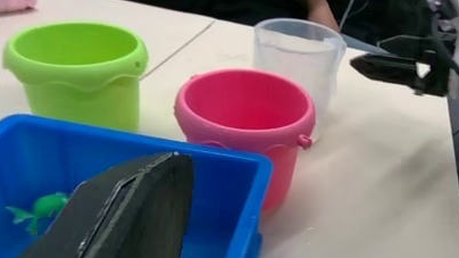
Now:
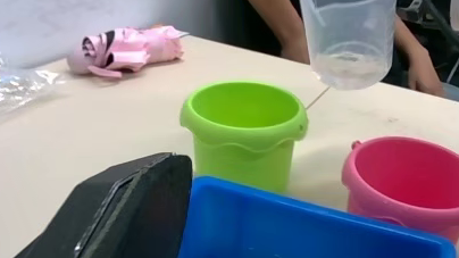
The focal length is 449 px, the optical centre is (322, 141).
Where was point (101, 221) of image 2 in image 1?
on the gripper
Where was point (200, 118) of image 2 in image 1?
[22, 59]
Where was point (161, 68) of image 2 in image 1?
[10, 18]
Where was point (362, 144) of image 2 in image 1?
[197, 77]
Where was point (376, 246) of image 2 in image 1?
[199, 168]
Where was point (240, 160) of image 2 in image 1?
[71, 100]
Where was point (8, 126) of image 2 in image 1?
out of view
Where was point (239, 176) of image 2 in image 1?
[74, 117]
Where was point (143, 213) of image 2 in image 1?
on the gripper
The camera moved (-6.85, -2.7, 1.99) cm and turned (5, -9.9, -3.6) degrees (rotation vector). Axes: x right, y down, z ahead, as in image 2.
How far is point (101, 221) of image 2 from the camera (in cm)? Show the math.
Same point in image 1: it moves with the camera, so can't triangulate
Depth ≈ 6.5 cm
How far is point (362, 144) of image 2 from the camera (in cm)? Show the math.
Same point in image 1: (197, 77)
Lens distortion: small
Corrected for the turn = (197, 77) rotated by (-5, 9.9, 3.6) degrees = (281, 113)
Disparity in x = 281 - 362 = -81 px
Pixels from centre = 281 - 322 = -41 px
Depth = (focal length × move right - pixels from centre × move ahead) / disparity = (449 × (-6.85) - (-41) × 1.99) / (-81) = (-3075.65 - (-81.59)) / (-81) = -2994.06 / (-81) = 37.0 cm
